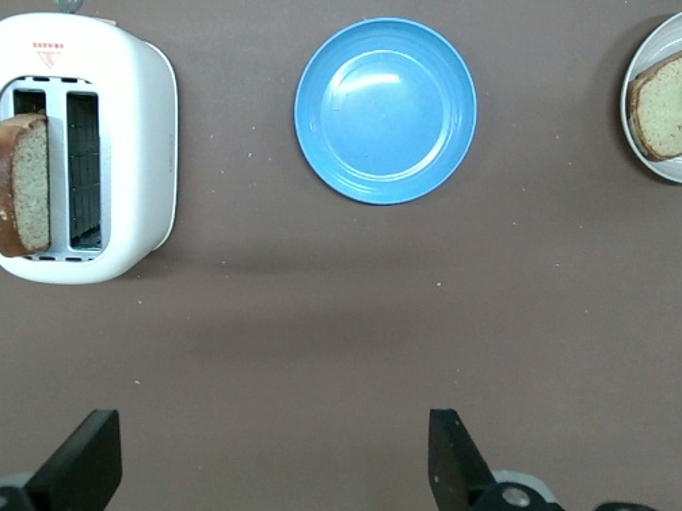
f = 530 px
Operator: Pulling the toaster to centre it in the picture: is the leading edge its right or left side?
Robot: right
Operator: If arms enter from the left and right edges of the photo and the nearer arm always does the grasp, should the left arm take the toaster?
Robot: yes
